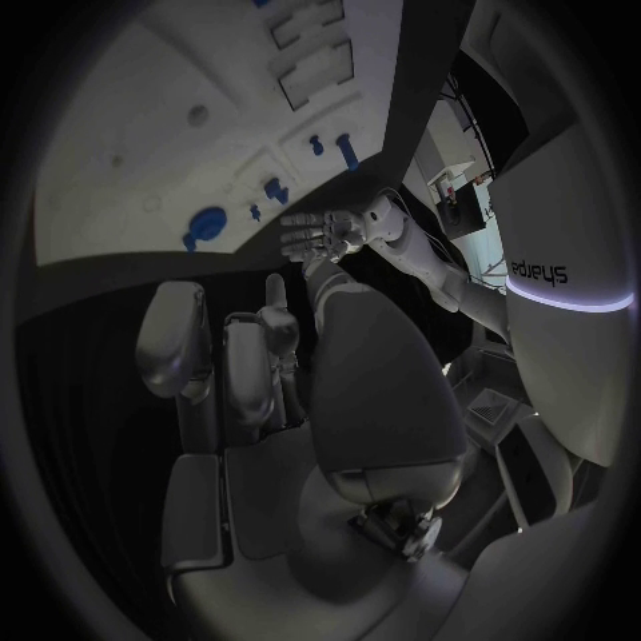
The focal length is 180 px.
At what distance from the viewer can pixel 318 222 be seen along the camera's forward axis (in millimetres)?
389

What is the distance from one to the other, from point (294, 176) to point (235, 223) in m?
0.131

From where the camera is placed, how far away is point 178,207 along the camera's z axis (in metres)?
0.175

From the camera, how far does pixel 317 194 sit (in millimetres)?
366

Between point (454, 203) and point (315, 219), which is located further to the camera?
point (454, 203)

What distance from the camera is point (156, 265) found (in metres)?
0.246

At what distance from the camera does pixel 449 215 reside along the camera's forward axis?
1.381 m

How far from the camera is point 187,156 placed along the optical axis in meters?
0.118

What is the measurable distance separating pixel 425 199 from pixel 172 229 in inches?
68.81

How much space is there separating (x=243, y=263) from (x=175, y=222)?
0.338 m

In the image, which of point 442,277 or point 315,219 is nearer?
point 315,219

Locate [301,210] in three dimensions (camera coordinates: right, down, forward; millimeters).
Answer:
(-37, -211, 402)

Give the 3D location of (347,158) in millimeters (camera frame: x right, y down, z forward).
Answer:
(45, -184, 215)

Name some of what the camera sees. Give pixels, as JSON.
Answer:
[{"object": "board", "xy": [132, 134]}]

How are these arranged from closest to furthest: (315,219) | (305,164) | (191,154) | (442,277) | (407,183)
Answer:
(191,154) → (305,164) → (315,219) → (442,277) → (407,183)

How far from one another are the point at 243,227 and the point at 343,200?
29.1 centimetres

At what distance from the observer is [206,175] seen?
0.530ft

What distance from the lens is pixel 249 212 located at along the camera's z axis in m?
0.295
